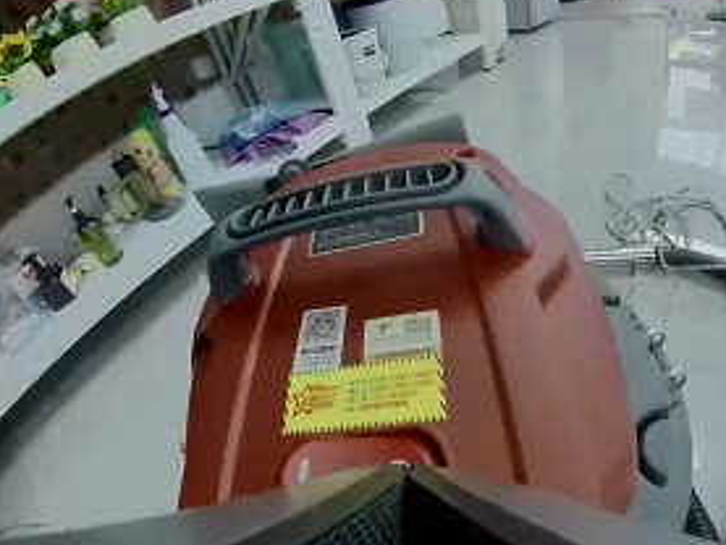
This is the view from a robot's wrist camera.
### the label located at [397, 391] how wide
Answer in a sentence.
I'd say 2.2 centimetres.

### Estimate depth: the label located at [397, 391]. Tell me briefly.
Approximately 13.2 centimetres.

